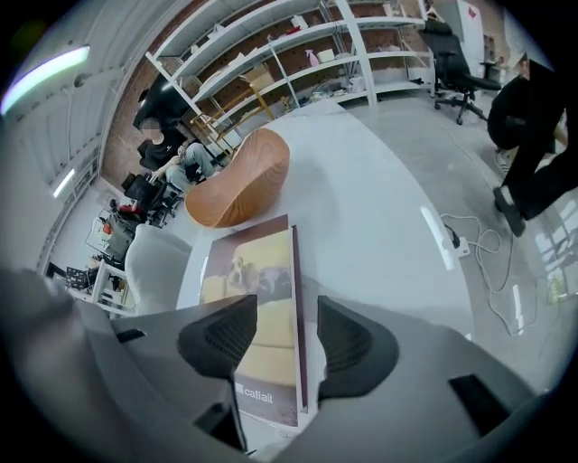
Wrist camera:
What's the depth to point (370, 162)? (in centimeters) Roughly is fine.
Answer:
Roughly 21 cm.
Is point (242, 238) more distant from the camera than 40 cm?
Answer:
nope
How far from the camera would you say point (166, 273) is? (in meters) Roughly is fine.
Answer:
About 0.32 m.
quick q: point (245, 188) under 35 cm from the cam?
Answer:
yep
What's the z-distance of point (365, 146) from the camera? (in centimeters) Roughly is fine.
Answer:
About 24 cm.
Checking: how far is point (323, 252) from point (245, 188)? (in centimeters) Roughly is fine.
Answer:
Somewhere around 13 cm.
